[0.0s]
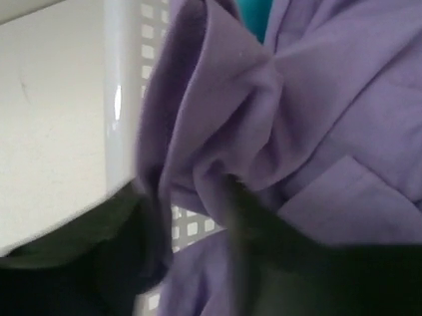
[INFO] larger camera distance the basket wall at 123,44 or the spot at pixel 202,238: The spot at pixel 202,238.
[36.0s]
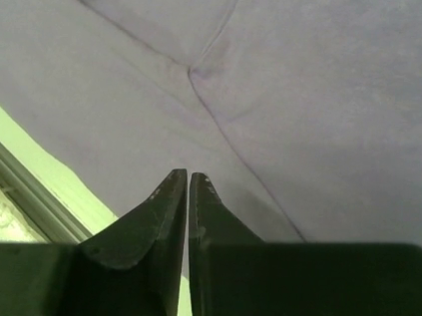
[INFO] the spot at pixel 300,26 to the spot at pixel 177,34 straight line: 7 centimetres.
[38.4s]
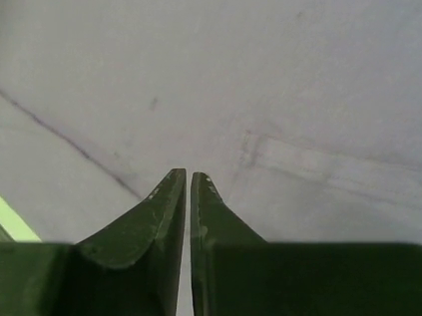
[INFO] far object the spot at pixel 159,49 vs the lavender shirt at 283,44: The spot at pixel 159,49.
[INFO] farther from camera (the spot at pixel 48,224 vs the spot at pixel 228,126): The spot at pixel 48,224.
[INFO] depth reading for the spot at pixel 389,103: 22 centimetres.
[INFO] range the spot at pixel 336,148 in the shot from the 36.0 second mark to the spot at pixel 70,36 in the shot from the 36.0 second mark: 18 centimetres.
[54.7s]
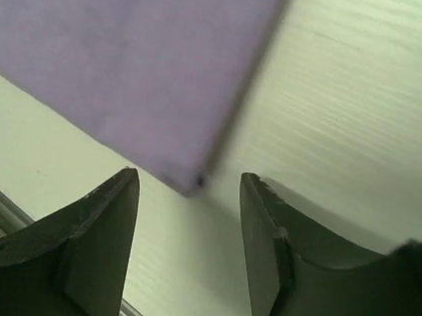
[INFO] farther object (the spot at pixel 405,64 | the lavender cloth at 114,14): The lavender cloth at 114,14.
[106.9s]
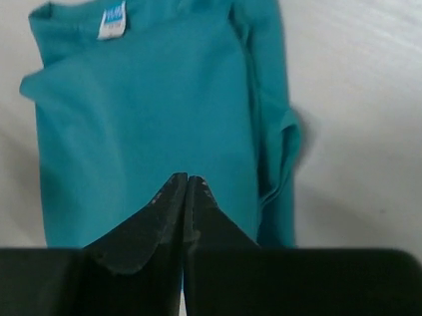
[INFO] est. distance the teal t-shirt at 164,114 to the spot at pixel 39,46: 15 centimetres.
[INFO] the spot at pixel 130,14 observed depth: 29 centimetres.
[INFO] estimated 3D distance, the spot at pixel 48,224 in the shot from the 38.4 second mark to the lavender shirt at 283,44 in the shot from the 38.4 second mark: 28 centimetres.
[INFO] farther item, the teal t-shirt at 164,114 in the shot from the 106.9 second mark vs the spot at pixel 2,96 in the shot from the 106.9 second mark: The spot at pixel 2,96 in the shot from the 106.9 second mark.
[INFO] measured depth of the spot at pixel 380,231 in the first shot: 18 centimetres.
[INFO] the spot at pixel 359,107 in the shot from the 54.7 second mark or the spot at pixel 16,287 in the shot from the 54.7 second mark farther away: The spot at pixel 359,107 in the shot from the 54.7 second mark.
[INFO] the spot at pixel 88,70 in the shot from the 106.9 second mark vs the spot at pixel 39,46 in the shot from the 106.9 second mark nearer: The spot at pixel 88,70 in the shot from the 106.9 second mark.
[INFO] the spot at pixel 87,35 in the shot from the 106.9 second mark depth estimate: 31 centimetres.
